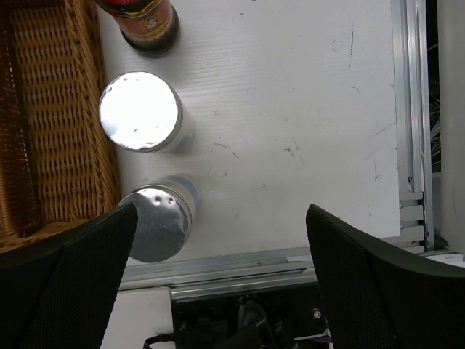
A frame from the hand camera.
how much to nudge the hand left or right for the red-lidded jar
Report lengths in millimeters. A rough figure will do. Just about 72 mm to the left.
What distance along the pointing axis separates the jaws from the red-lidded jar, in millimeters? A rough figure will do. Still 191 mm.
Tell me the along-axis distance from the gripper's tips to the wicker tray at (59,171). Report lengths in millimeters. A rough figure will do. About 136 mm along the axis.
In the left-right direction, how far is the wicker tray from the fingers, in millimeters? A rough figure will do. From here, 201 mm to the left.
